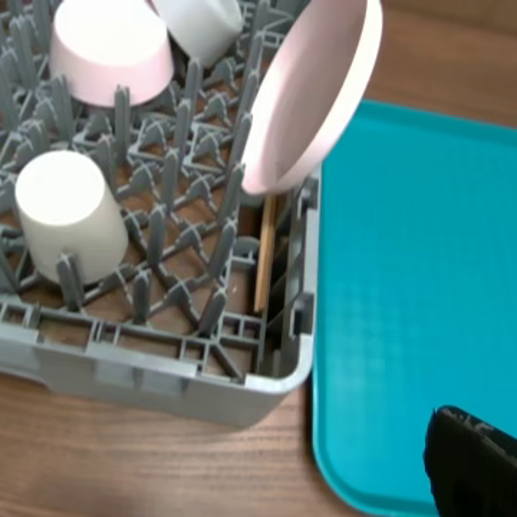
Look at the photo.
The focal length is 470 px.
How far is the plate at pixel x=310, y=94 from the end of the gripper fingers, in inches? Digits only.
14.3
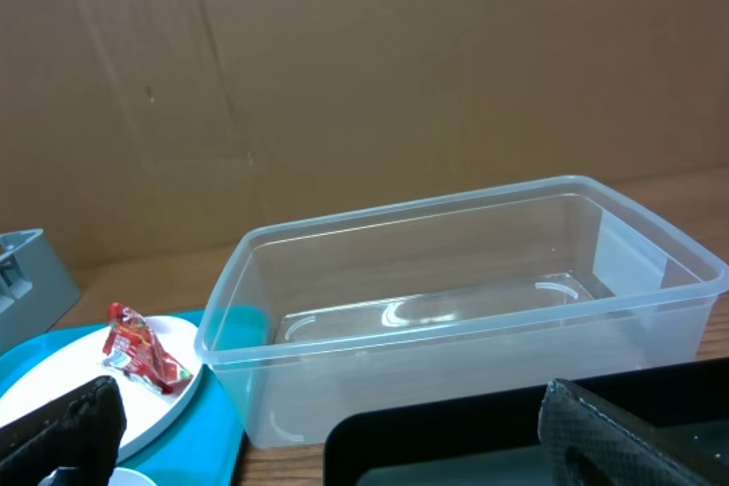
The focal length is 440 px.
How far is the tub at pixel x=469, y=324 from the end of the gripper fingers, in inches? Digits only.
7.3
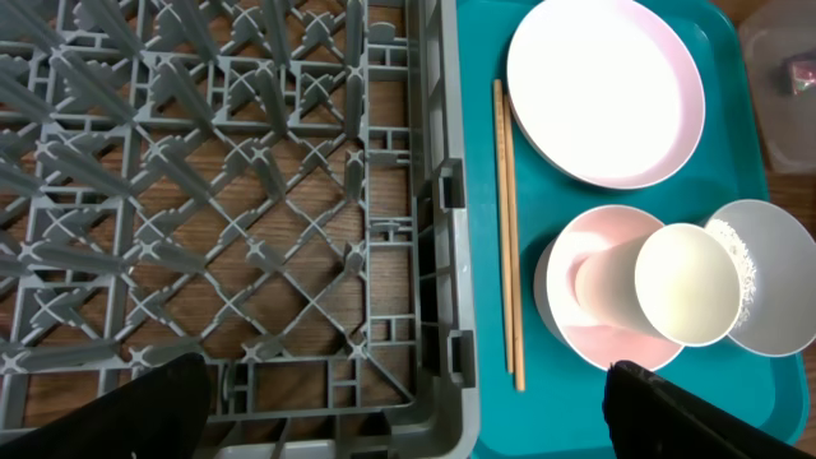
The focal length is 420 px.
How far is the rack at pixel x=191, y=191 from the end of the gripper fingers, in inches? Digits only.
9.1
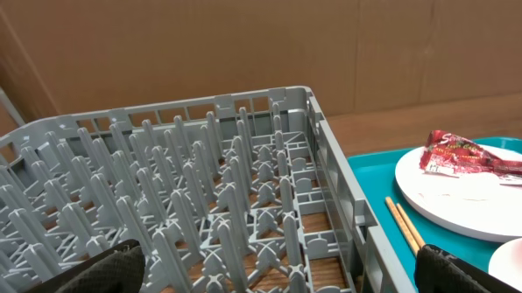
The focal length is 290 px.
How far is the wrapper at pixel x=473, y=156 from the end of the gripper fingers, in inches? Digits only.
15.1
